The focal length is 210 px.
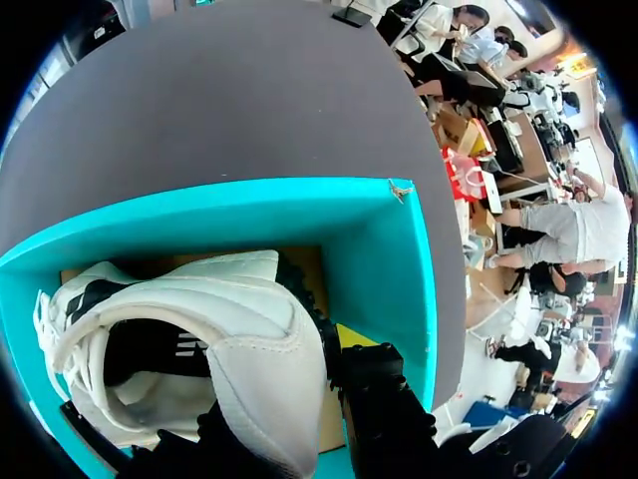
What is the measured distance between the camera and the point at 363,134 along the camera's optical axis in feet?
0.808

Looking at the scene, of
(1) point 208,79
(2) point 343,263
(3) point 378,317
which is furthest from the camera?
(1) point 208,79

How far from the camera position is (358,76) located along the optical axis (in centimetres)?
26.1

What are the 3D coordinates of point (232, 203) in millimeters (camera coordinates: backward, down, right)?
(-63, -13, -27)

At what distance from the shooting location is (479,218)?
108.7cm

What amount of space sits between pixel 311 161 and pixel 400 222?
0.164 m

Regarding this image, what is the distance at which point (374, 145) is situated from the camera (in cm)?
24.9

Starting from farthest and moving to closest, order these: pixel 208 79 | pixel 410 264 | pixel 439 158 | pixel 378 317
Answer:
pixel 439 158
pixel 208 79
pixel 378 317
pixel 410 264

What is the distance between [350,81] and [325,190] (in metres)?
0.302

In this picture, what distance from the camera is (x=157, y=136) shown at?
17.3 centimetres

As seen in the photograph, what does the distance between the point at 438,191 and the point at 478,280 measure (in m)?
1.628

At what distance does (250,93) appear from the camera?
210mm

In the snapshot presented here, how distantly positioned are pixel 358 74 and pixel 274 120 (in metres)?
0.187

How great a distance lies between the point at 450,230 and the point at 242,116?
325 mm

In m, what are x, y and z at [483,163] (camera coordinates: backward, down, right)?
(-1.156, -0.624, 1.282)

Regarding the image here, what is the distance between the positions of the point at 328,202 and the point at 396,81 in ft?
1.260

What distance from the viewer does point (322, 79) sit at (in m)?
0.241

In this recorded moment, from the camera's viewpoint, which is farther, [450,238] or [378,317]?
[450,238]

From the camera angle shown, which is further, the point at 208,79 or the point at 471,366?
the point at 471,366

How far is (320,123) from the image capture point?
0.231 meters

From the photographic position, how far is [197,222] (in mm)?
74

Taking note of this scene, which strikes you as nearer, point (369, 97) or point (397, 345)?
point (397, 345)

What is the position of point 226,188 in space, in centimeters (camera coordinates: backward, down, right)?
(-6.3, -1.8, -3.0)
